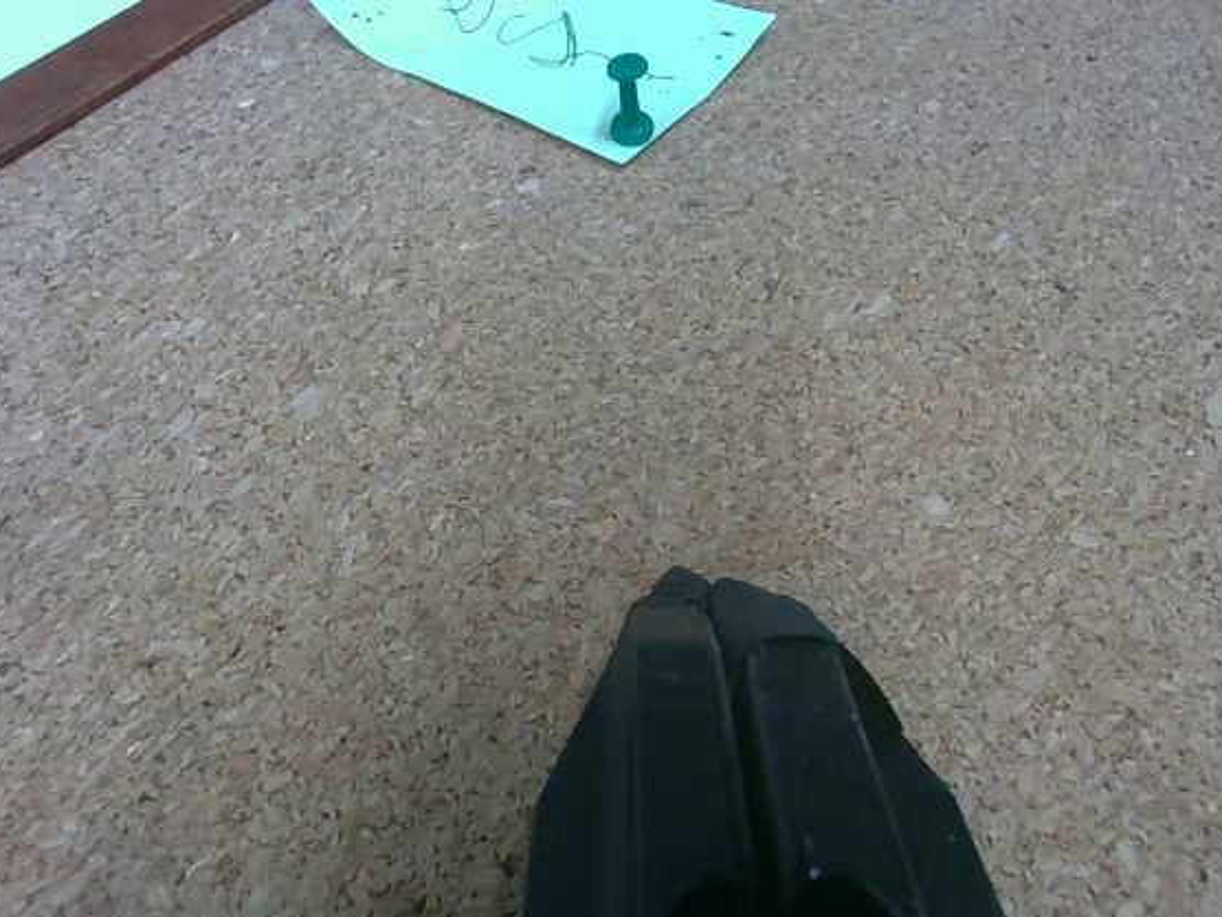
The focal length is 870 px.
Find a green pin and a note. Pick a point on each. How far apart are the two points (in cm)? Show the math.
Green pin: pixel (629, 130), depth ≈ 15.3 cm
Note: pixel (528, 56), depth ≈ 16.7 cm
Offset across the image ≈ 2.9 cm
Depth offset = 16.7 − 15.3 = 1.4 cm
Total distance = √(offset across the image² + depth offset²) = √(2.9² + 1.4²) = 3.2 cm
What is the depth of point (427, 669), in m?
0.11
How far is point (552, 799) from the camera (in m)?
0.07
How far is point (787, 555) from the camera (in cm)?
11.3
